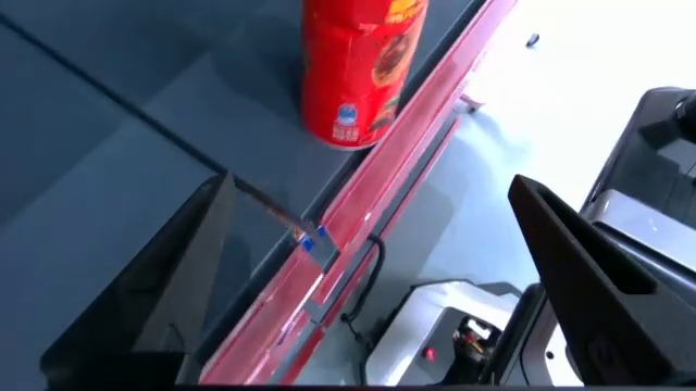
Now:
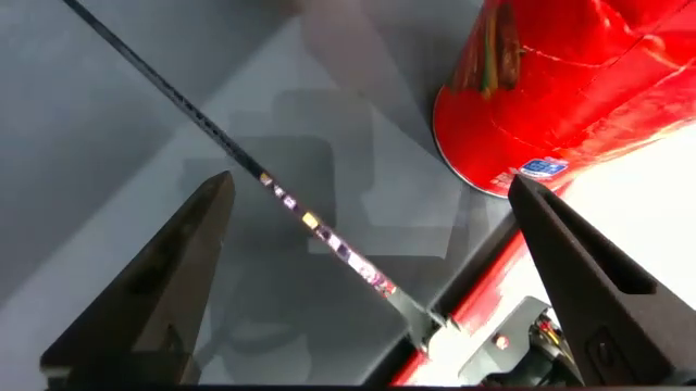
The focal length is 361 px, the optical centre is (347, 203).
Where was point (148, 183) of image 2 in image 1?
[98, 152]
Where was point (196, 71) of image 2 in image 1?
[135, 79]
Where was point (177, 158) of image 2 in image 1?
[122, 135]
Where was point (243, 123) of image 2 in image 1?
[172, 111]
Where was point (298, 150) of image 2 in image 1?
[213, 125]
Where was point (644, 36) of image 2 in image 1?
[358, 26]
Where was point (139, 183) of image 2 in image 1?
[91, 153]
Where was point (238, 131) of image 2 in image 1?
[169, 116]
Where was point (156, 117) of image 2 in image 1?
[104, 110]
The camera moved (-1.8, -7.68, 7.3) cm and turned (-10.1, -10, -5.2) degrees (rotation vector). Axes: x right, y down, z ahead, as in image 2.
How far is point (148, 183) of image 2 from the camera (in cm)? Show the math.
Match in image 1: (98, 152)
Lens distortion: small
With the camera's turn undone = (98, 152) rotated by (10.1, 10, 5.2) degrees = (181, 74)
Shift in y = 74 − 183 = -109 px
Pixels from centre = 74 − 203 = -129 px
Depth = (focal length × move down − pixels from centre × move ahead) / shift = (361 × (-7.68) − (-129) × 7.3) / (-109) = (-2772.48 − (-941.7)) / (-109) = -1830.78 / (-109) = 16.8 cm
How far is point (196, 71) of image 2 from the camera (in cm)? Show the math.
Match in image 1: (135, 79)
Lens distortion: small
With the camera's turn undone = (135, 79) rotated by (10.1, 10, 5.2) degrees = (214, 0)
Shift in y = 0 − 71 = -71 px
Pixels from centre = 0 − 203 = -203 px
Depth = (focal length × move down − pixels from centre × move ahead) / shift = (361 × (-7.68) − (-203) × 7.3) / (-71) = (-2772.48 − (-1481.9)) / (-71) = -1290.58 / (-71) = 18.2 cm
